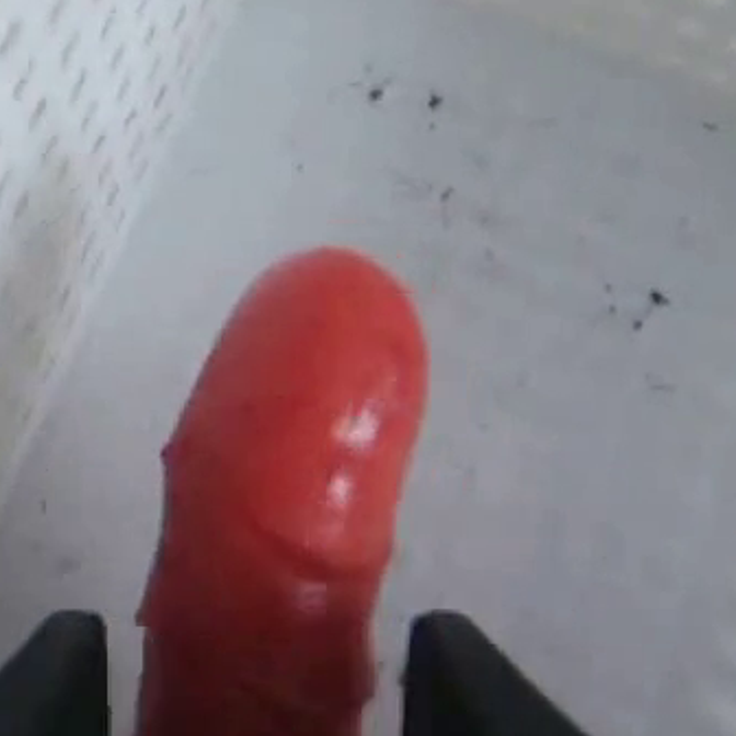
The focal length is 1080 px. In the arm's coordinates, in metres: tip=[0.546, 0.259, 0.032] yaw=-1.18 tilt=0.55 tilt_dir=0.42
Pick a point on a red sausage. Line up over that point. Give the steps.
Red sausage: at (290, 478)
Going straight down, the gripper lands at: (265, 694)
Offset right in the image ≈ 0.002 m
Offset up in the image ≈ 0.021 m
Image right, in the arm's axes = (cos(yaw), sin(yaw)) = (cos(-1.18), sin(-1.18)) = (0.381, -0.925)
Image up, in the arm's axes = (-sin(yaw), cos(yaw)) = (0.925, 0.381)
Move = offset right × image right + offset up × image up = 0.002 × (0.381, -0.925) + 0.021 × (0.925, 0.381) = (0.020, 0.006) m
New position = tip + move = (0.546, 0.259) + (0.020, 0.006) = (0.566, 0.265) m
Length of the move = √(0.020² + 0.006²) = 0.021 m
Lined up before moving (within 0.02 m)? 0.021 ≥ 0.02, so no
